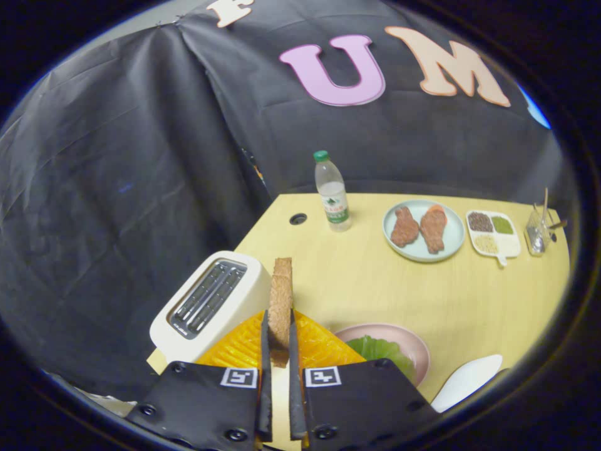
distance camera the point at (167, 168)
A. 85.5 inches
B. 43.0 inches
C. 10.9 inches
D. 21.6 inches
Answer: D.
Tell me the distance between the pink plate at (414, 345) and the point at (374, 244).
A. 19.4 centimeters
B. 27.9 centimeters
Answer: B.
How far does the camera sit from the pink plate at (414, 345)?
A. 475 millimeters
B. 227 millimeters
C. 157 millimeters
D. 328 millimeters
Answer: B.
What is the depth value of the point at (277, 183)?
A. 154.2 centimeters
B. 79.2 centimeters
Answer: B.
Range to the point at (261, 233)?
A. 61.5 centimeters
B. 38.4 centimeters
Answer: A.
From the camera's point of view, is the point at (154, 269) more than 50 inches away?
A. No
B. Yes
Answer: A.
